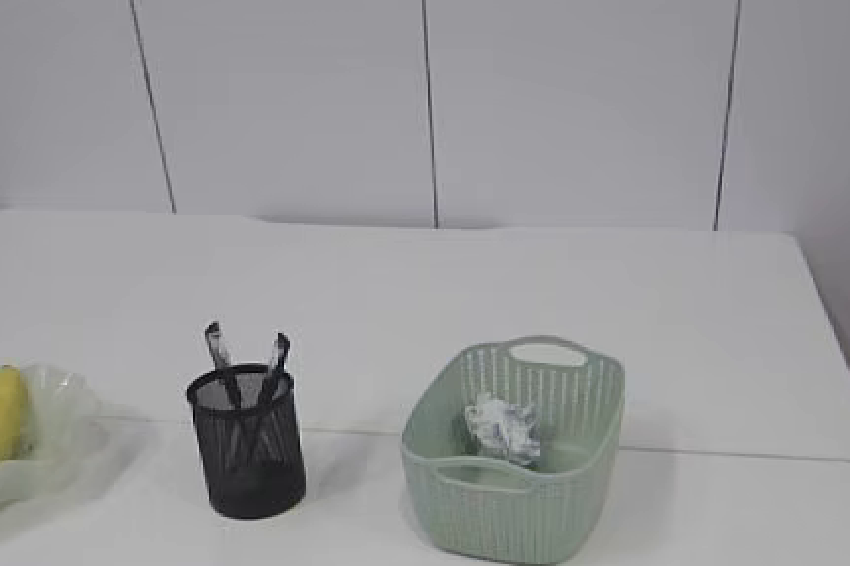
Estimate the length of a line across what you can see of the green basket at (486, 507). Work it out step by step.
Real size ~ 16.1 cm
Edges: (406, 427), (612, 464)
Size in pixels = sqrt((612 - 406)**2 + (464 - 427)**2) = 209 px
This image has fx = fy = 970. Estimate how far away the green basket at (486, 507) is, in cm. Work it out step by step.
Distance from the camera = focal length * real size / size in pixels = 970 * 16.1 / 209 = 74.7 cm
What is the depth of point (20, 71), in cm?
136.1
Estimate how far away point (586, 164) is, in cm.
133.5
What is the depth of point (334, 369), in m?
1.02
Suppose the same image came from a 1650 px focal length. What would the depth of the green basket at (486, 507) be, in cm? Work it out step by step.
Distance from the camera = focal length * real size / size in pixels = 1650 * 16.1 / 209 = 127.1 cm
